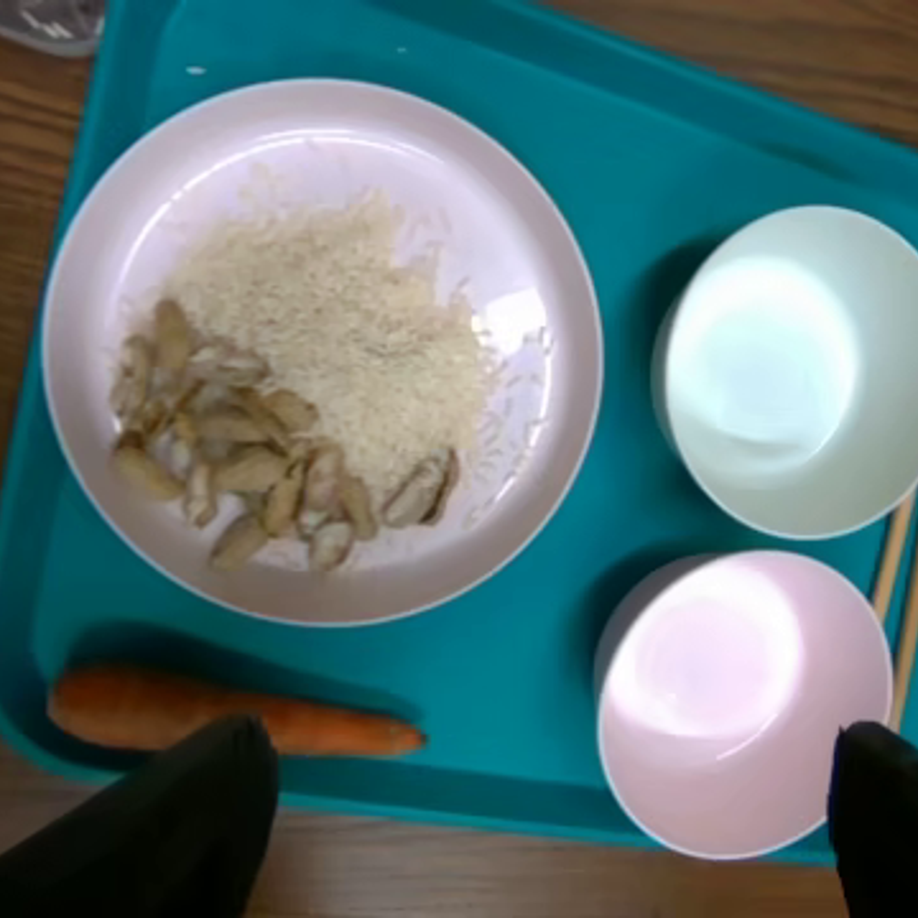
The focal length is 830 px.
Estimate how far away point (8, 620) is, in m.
0.28
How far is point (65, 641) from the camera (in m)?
0.29
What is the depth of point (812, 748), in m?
0.34
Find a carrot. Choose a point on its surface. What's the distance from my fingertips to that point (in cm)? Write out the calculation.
Where the fingertips would meet: at (547, 753), depth ~ 9.5 cm
Carrot: at (126, 705), depth ~ 27.5 cm
Forward = object depth - fingertip depth = 27.5 - 9.5 = 18.0 cm
Right of the fingertips ~ -14.3 cm
Down from the fingertips ~ 4.8 cm
Distance = sqrt(forward**2 + right**2 + down**2) = sqrt(18.0**2 + (-14.3)**2 + 4.8**2) = 23.5 cm
